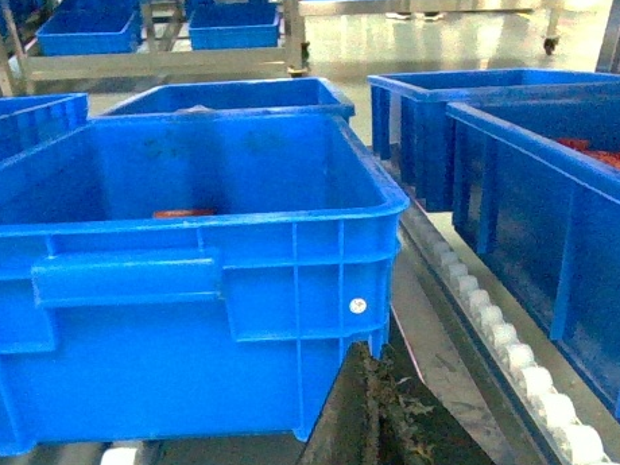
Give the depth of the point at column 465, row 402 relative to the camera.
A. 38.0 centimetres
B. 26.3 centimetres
A
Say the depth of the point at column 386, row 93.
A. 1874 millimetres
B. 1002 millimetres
B
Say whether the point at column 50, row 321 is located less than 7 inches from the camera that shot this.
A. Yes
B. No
B
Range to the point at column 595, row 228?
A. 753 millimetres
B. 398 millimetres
B
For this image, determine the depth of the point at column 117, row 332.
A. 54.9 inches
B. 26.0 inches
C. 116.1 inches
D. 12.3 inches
D
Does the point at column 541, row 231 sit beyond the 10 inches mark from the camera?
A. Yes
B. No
A
